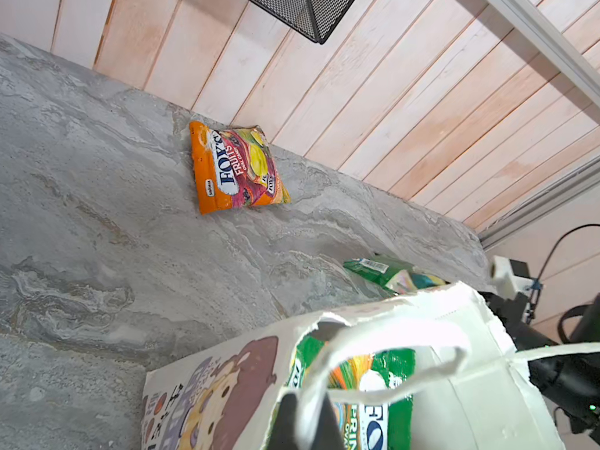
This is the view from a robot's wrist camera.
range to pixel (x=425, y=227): 82.5 centimetres
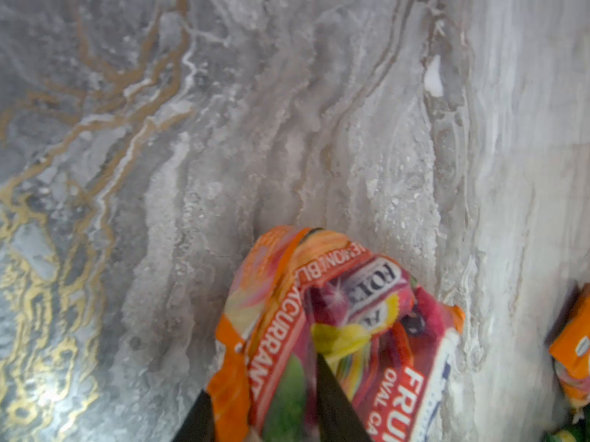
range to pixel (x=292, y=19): 10.7 centimetres
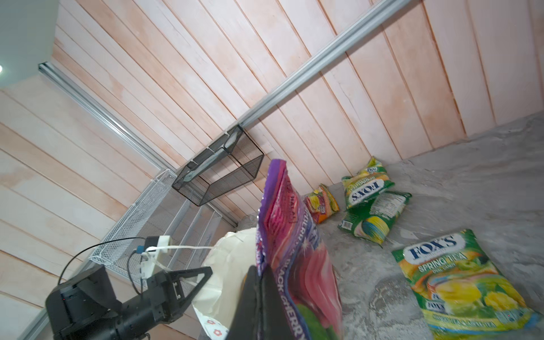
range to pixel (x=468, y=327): 27.8 centimetres
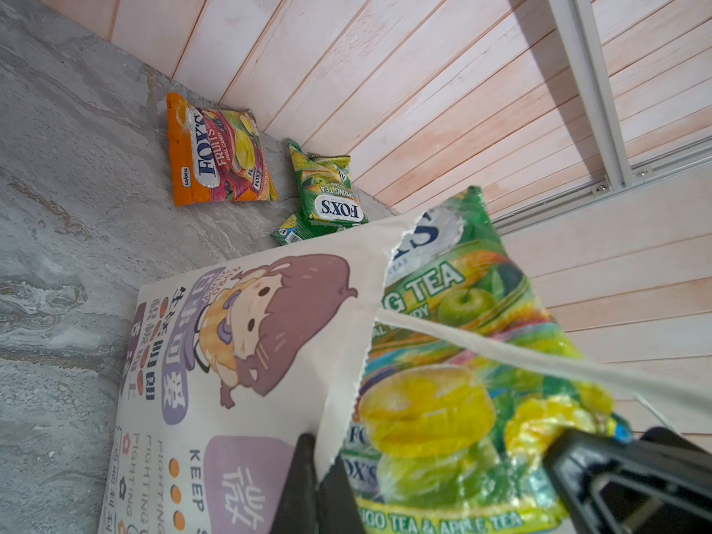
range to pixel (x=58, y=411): 21.7 centimetres
